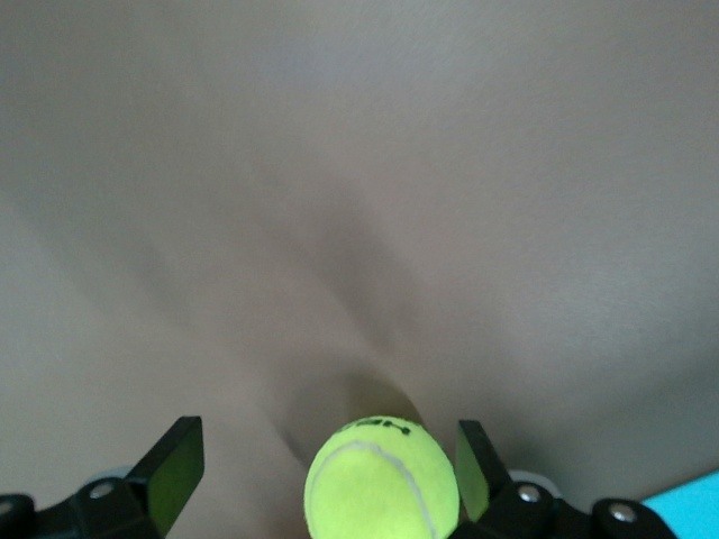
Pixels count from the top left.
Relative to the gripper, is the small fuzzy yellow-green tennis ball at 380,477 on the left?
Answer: No
